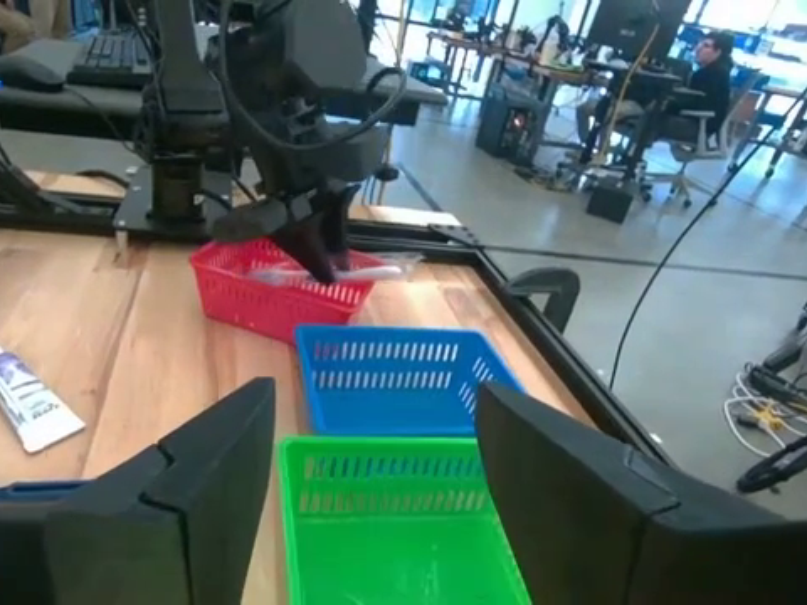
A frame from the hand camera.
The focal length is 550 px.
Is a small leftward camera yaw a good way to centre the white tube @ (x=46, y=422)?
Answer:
yes
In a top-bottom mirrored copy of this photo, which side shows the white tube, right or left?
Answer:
left
